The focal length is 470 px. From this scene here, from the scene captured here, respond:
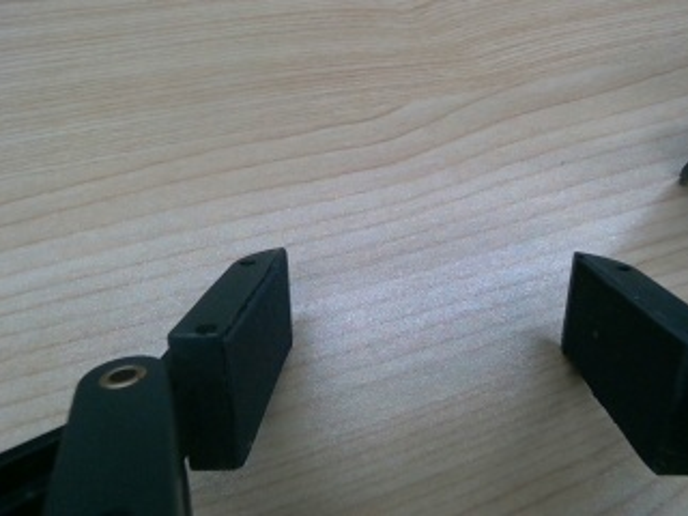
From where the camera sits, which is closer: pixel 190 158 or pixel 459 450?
pixel 459 450

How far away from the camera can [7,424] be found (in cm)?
10.5

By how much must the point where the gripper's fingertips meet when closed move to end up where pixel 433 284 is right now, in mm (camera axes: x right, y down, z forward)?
(3, -1, 3)

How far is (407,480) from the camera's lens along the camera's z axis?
94 millimetres

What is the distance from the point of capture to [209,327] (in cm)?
6.8

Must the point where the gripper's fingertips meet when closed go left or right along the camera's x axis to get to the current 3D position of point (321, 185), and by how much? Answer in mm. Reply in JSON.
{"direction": "left", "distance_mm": 26}

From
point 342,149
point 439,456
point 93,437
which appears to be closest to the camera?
point 93,437

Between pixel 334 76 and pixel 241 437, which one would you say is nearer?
pixel 241 437

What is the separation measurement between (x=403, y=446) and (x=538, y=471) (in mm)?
28

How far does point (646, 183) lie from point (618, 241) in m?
0.023

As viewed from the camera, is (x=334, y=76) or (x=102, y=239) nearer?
(x=102, y=239)

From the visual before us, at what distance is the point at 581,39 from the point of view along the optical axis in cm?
15.8

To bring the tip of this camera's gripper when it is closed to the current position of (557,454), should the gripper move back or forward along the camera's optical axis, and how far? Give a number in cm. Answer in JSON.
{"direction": "back", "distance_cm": 1.8}

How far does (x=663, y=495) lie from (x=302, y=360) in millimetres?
80

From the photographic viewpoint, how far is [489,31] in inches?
6.38

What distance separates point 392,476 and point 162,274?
73mm

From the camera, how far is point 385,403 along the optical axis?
0.334 ft

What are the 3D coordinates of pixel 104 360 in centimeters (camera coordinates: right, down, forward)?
(-5.4, 2.3, 11.1)

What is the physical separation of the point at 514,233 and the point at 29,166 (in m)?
0.138

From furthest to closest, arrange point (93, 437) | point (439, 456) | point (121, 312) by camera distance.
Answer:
point (121, 312) > point (439, 456) > point (93, 437)

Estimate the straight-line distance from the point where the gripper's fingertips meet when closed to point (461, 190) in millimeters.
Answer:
34

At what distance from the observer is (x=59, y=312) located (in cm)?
11.7

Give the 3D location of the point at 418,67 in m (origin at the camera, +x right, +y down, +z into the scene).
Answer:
(0.025, -0.064, 0.154)

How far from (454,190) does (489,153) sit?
0.058 ft

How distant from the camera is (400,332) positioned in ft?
0.360

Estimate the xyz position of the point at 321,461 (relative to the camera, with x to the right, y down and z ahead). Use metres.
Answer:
(-0.004, 0.042, 0.097)

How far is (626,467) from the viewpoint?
9.1cm
